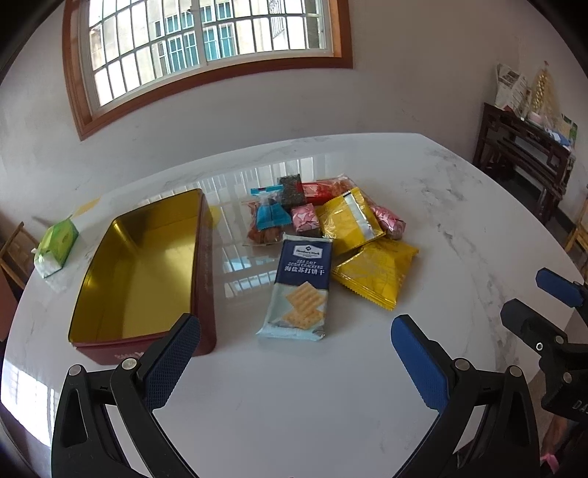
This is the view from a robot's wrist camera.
Operator: Grasp planning: width of the blue cracker pack located at (297, 309)?
(1) 0.027 meters (2) 0.051 meters
Robot: 2
Operator: Find the distance between the blue cracker pack located at (297, 309) and the camera.
(1) 0.195 meters (2) 0.048 meters (3) 0.096 meters
Robot: 1
